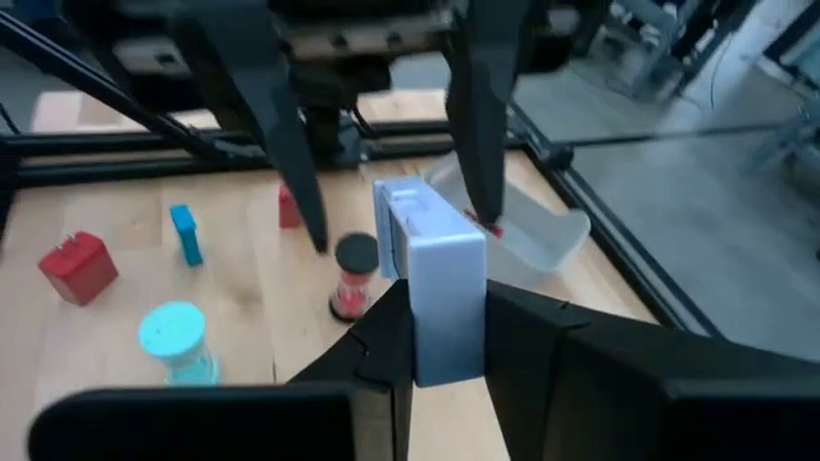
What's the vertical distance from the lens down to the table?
40.9 centimeters
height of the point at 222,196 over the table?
0.0 centimeters
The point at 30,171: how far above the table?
1.6 centimeters
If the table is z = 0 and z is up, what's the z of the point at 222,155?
2.6 centimeters
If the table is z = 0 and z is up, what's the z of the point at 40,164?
1.5 centimeters
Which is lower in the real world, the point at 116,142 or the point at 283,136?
the point at 116,142
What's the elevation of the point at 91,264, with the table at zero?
4.4 centimeters
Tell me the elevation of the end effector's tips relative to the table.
31.9 centimeters
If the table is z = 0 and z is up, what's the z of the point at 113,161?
1.6 centimeters
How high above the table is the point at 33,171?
1.6 centimeters
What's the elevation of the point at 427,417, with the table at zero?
0.0 centimeters
